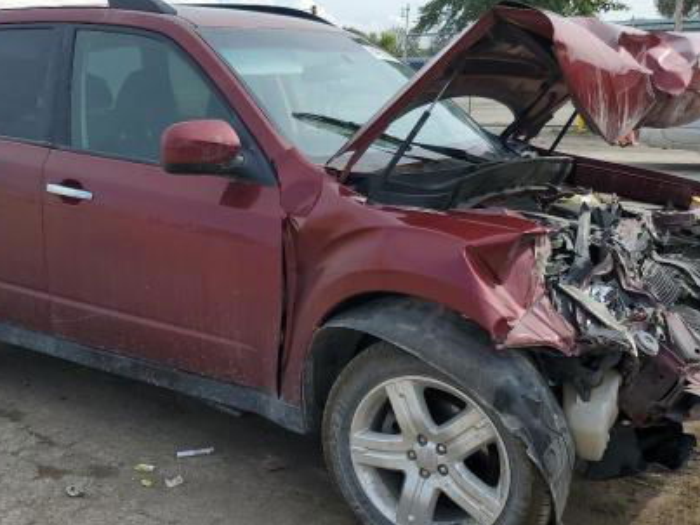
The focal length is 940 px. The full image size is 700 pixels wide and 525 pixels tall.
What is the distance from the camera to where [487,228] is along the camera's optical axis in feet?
9.97

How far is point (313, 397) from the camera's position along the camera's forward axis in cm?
338

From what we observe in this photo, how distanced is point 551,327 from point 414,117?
128 cm

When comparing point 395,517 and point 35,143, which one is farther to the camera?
point 35,143

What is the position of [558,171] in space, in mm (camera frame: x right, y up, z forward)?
(929, 407, 4268)

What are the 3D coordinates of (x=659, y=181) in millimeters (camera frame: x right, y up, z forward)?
(1429, 374, 4456)

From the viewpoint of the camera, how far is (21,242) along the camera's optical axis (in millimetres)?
4093

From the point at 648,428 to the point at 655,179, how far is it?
1.48m

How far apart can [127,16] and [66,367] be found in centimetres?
206

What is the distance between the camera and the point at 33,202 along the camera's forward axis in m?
3.99

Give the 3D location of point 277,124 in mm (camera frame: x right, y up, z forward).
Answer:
(-277, 523, 3541)

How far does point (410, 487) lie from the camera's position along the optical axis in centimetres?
314

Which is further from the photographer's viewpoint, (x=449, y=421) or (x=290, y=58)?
(x=290, y=58)

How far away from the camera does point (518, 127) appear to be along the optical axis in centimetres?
448

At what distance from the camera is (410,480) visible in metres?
3.15

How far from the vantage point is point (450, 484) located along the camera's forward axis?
10.1ft

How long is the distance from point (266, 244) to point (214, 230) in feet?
0.79

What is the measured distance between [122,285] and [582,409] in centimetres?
188

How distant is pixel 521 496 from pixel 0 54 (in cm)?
310

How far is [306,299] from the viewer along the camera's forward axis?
3299 mm
